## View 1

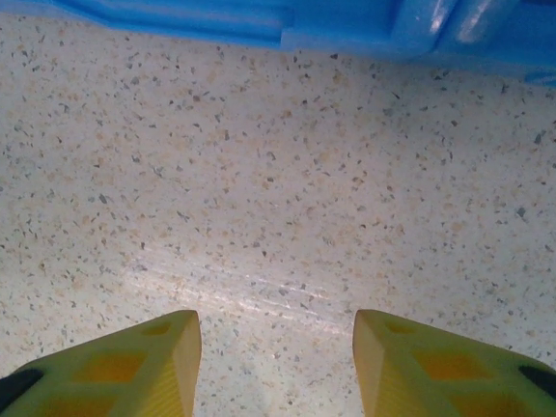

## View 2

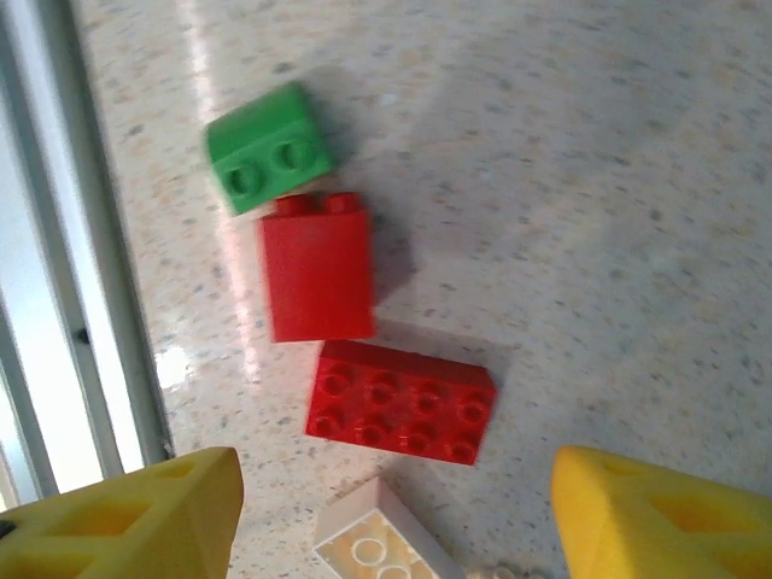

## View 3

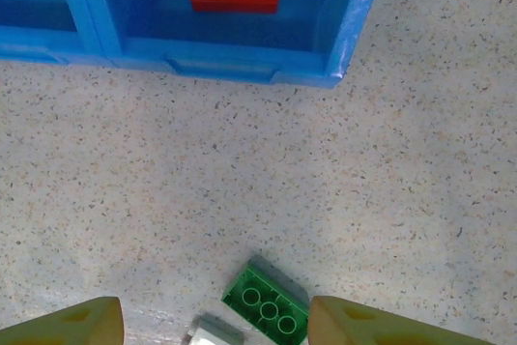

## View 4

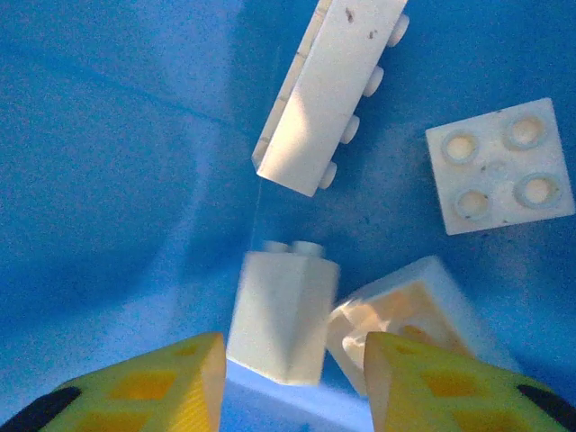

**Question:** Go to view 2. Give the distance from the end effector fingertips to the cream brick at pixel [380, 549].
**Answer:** about 10.6 centimetres

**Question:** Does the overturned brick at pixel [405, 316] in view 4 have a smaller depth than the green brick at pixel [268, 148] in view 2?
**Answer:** yes

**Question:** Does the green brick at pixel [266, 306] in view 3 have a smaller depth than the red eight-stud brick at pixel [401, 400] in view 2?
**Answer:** no

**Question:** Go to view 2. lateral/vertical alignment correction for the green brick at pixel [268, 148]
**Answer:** 3.5 centimetres left / 5.1 centimetres up

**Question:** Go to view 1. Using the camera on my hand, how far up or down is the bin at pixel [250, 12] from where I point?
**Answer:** 7.0 centimetres up

